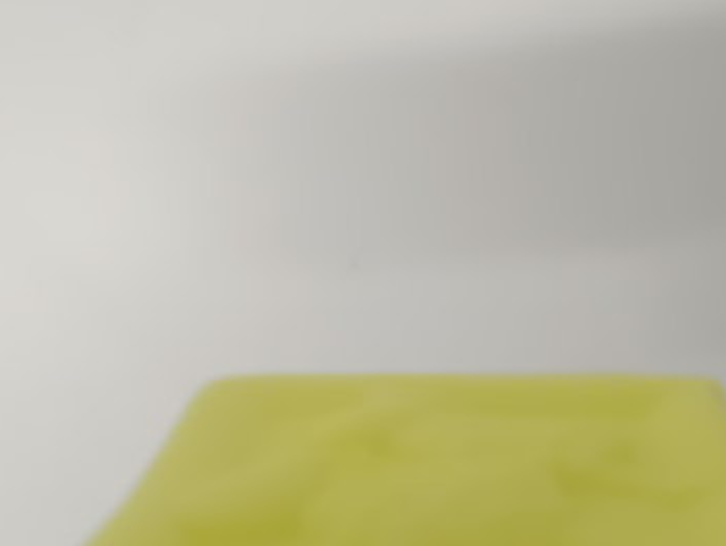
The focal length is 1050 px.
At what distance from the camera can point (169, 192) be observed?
0.230m

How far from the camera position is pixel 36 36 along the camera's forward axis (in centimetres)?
22.6

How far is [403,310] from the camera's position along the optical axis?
9.08 inches

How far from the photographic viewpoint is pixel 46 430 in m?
0.245

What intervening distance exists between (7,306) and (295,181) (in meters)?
0.070

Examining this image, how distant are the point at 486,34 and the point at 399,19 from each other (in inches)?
0.70

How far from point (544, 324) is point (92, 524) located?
11.5 centimetres

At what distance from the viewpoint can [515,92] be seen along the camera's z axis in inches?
8.60

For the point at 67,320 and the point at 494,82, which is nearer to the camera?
the point at 494,82

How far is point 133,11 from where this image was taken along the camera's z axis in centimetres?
22.3

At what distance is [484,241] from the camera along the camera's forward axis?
0.741ft

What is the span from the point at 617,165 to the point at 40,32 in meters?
0.120

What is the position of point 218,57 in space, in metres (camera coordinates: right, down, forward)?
(-0.029, -0.043, 0.223)

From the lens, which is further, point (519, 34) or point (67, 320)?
point (67, 320)

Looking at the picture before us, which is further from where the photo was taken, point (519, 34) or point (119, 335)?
point (119, 335)

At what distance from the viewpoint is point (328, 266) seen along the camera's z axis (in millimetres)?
230

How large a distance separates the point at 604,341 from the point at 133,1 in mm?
120

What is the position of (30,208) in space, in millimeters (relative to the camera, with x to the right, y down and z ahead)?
(-70, -13, 234)

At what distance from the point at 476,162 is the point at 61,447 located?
0.374 ft

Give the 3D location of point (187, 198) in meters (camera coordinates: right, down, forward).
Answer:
(-0.037, -0.016, 0.230)

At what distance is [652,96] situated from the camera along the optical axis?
0.216 metres
